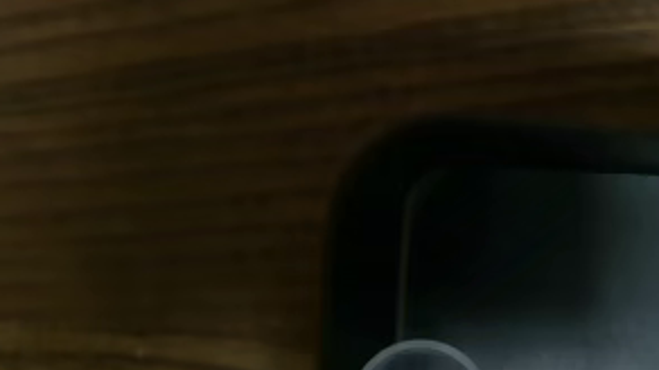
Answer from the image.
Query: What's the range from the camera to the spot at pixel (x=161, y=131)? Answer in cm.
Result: 19.2 cm
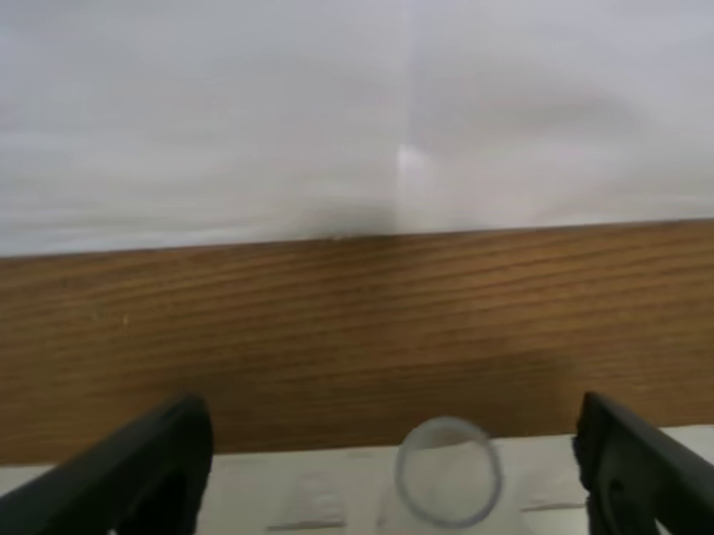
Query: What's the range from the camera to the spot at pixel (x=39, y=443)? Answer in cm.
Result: 21.9 cm
